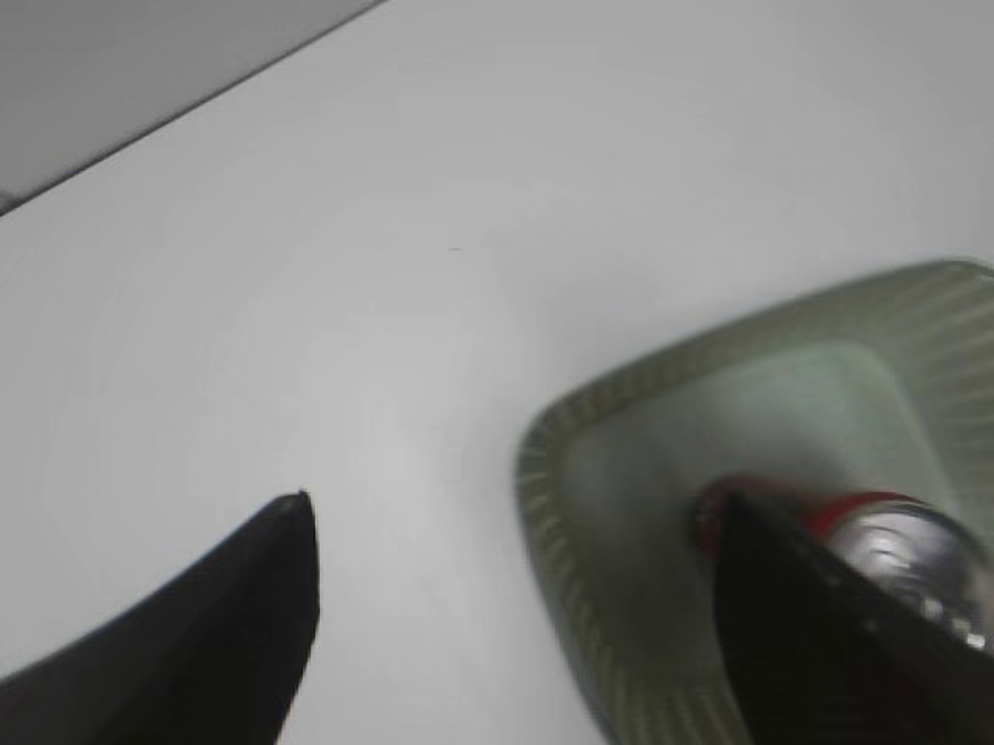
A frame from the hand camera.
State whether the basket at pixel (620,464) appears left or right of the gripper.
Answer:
The basket at pixel (620,464)? right.
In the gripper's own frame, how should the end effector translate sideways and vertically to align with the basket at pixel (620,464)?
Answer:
It's 0.052 meters right and 0.103 meters down.
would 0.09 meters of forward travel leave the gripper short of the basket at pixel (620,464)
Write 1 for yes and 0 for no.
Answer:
1
